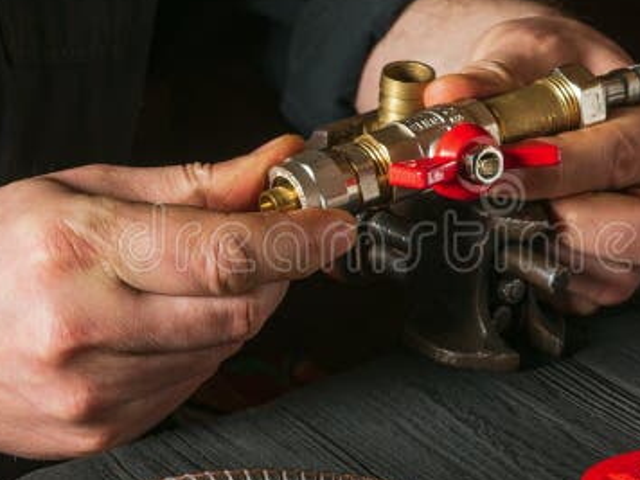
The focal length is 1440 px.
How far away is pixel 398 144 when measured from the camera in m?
0.73

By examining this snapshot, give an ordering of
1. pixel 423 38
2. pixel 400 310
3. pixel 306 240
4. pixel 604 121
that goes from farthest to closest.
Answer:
pixel 400 310 > pixel 423 38 > pixel 604 121 > pixel 306 240

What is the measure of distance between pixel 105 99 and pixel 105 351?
1.81 ft

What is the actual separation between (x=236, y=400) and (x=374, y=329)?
233 millimetres

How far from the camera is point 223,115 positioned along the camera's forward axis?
1.64m

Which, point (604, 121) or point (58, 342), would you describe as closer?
point (58, 342)

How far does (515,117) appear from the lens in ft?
2.59

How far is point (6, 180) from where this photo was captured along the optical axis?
117cm

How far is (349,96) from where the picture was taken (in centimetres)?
116

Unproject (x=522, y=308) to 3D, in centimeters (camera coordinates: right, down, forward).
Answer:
(12, 4, 84)

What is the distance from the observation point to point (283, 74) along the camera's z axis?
1.29 m

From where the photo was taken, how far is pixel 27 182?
73 centimetres

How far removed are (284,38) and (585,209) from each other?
492 mm

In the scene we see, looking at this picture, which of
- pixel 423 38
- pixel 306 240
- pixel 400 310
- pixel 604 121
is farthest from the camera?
pixel 400 310

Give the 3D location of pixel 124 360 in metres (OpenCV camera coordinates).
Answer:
(-0.10, 0.06, 0.73)

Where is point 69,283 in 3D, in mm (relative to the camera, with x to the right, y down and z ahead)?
(-119, 20, 691)

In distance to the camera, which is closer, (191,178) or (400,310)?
(191,178)

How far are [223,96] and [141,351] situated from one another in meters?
0.94

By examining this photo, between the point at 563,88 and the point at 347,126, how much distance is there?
0.13m

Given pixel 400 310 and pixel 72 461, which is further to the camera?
pixel 400 310

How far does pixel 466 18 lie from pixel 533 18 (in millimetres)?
88

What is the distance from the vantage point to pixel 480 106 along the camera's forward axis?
30.3 inches

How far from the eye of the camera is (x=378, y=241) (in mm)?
837
